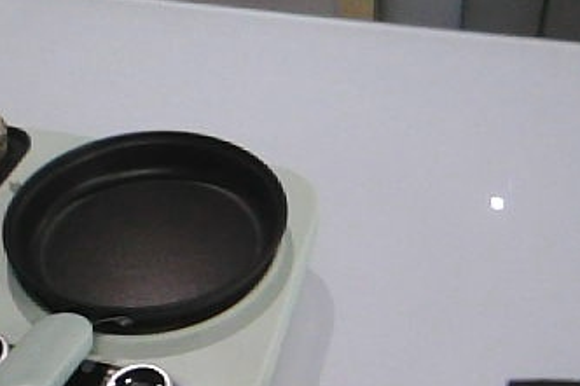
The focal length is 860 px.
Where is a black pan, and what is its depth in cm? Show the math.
Position in the image: (142, 233)
Opposite edges: (4, 232), (283, 232)
Size in pixels = 283 - 4 = 279 px
Real size ≈ 15.8 cm
Distance = focal length · real size / size in pixels = 860 · 15.8 / 279 = 48.7 cm
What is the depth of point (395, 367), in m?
0.51
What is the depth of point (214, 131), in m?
0.70
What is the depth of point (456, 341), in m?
0.52
